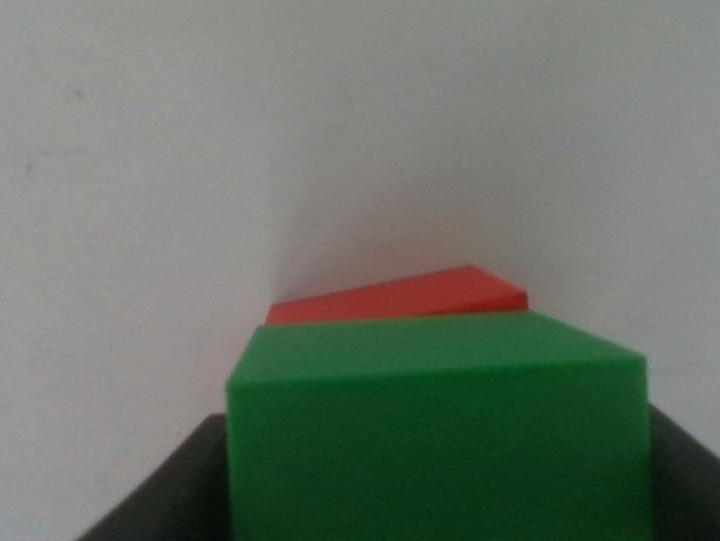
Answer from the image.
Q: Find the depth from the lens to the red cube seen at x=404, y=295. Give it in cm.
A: 18.3
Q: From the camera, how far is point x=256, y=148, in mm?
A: 181
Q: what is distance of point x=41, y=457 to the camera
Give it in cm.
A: 18.1
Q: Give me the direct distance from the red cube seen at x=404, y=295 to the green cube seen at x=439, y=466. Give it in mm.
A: 91
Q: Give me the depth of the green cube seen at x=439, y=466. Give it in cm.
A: 9.4
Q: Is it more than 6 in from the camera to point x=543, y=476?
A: No.
